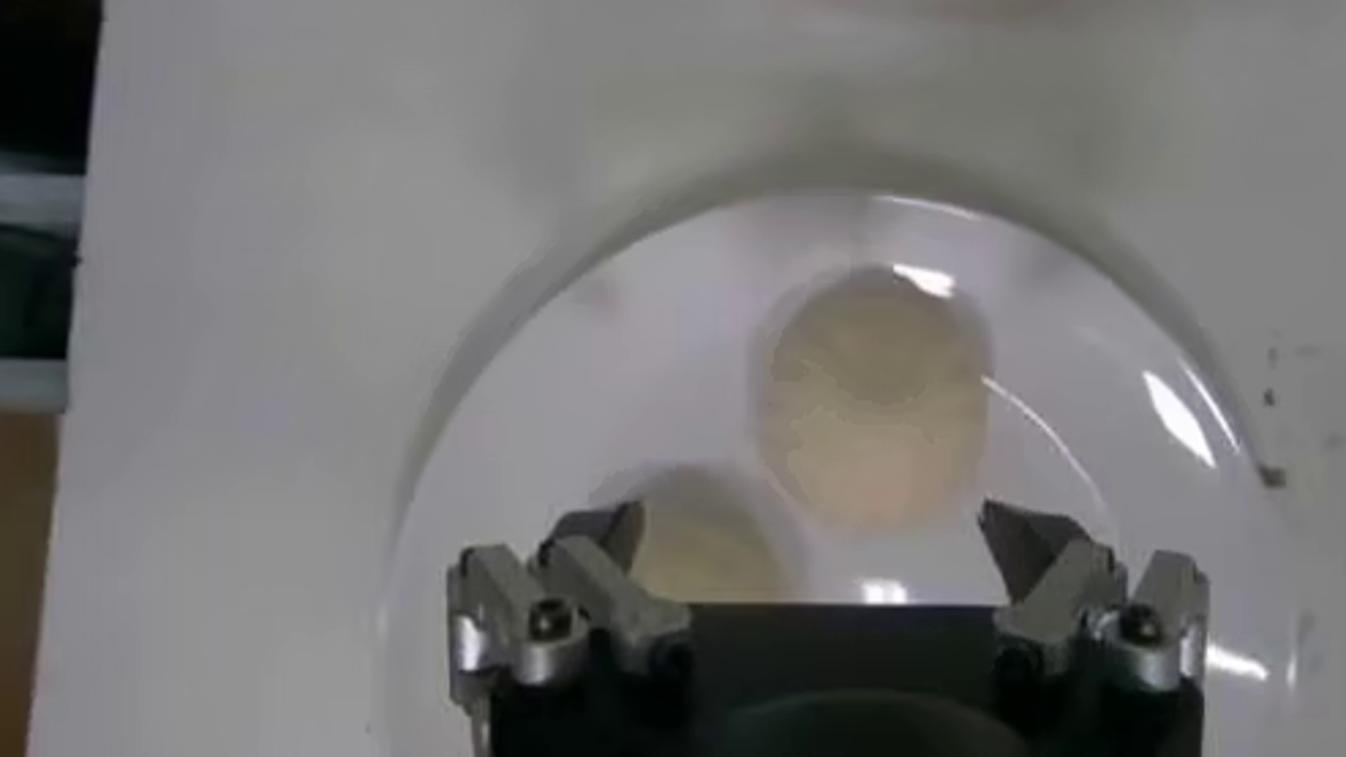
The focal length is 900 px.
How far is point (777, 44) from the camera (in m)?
0.344
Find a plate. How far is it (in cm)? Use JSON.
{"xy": [608, 407], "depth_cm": 31.6}
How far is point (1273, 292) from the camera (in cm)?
34.9
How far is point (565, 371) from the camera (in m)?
0.310
